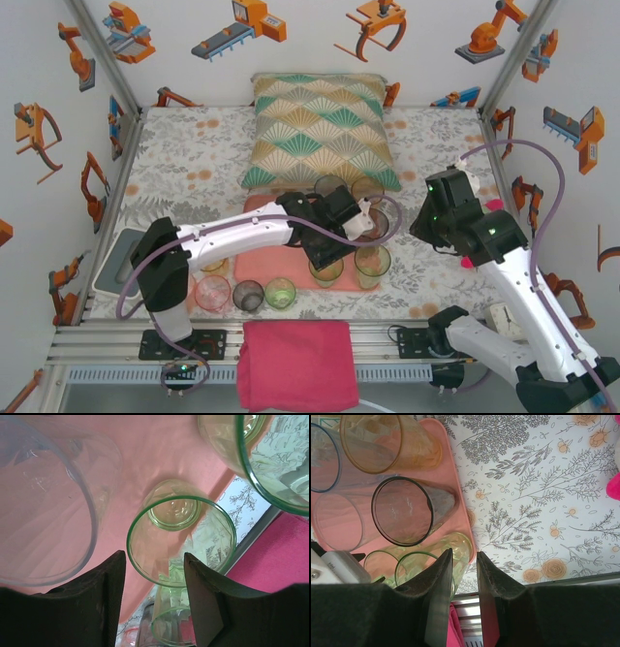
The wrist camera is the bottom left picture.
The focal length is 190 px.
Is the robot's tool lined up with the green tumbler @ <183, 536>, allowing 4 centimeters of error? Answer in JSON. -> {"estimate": false}
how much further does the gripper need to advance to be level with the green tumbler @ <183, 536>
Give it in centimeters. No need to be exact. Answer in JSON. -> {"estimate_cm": 7}
